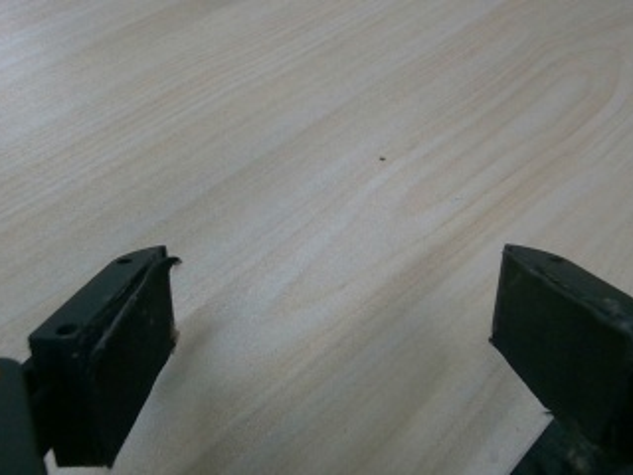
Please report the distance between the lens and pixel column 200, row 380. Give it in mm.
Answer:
110
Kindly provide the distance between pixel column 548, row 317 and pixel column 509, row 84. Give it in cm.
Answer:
11.9
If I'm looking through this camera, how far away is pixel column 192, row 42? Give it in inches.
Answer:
6.4
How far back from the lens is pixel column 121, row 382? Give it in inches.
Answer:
2.7
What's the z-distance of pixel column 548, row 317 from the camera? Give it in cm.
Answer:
8.0
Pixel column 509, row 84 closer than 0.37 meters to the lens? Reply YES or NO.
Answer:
YES
